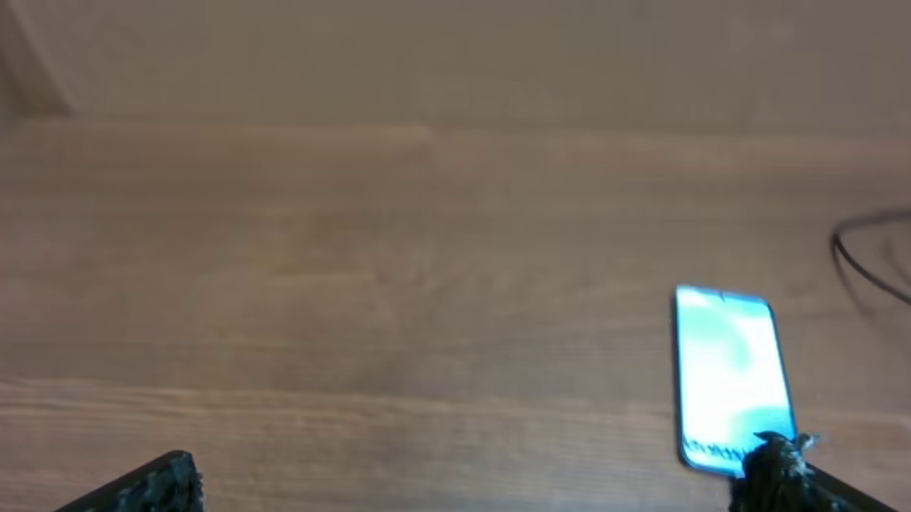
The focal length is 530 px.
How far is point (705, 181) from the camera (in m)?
0.553
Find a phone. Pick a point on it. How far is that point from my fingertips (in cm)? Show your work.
Where the fingertips would meet: pixel (452, 480), depth ≈ 9.5 cm
Phone: pixel (733, 381), depth ≈ 37.7 cm
Ahead = object depth - fingertip depth = 37.7 - 9.5 = 28.2 cm
Right of the fingertips ≈ 19.9 cm
Down from the fingertips ≈ 2.9 cm
Total distance = √(ahead² + right² + down²) = √(28.2² + 19.9² + 2.9²) = 34.6 cm
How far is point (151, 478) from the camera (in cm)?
7.7
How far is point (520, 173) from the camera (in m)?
0.564
